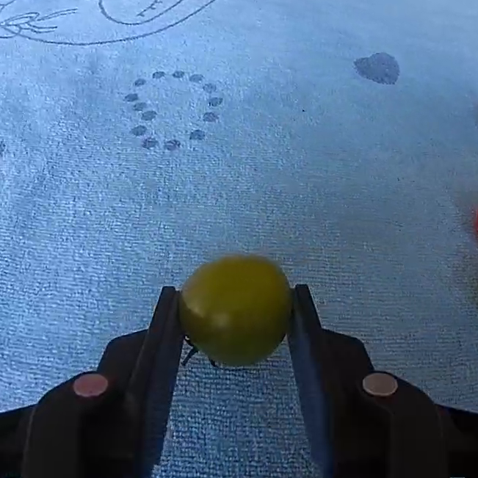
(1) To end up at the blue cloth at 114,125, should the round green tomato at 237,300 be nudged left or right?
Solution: Left
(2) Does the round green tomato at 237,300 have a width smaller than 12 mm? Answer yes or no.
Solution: No
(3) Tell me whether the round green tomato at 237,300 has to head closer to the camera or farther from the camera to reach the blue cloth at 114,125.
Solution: Farther
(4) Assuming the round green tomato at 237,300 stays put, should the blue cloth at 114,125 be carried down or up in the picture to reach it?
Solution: Down
